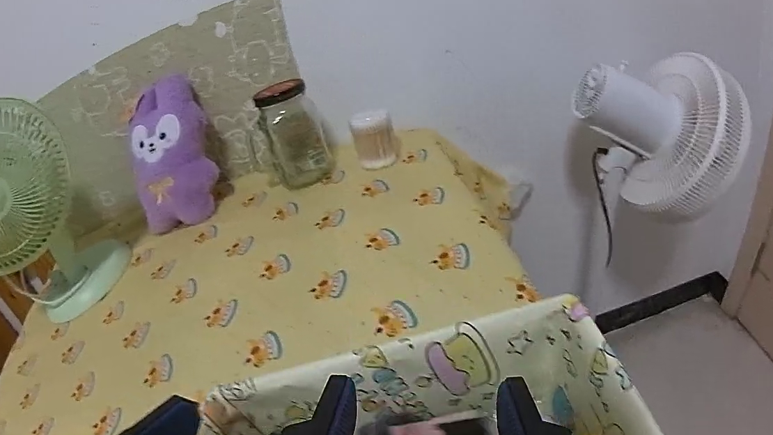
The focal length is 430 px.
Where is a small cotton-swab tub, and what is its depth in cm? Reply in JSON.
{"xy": [374, 140], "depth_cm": 54.9}
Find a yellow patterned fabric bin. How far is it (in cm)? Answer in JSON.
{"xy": [428, 355], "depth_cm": 20.6}
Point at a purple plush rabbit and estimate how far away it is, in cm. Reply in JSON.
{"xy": [170, 159], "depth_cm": 50.4}
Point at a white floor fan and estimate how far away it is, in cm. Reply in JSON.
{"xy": [672, 139], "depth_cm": 53.8}
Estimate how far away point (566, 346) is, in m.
0.212
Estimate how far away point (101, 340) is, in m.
0.399
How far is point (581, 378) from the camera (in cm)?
19.8
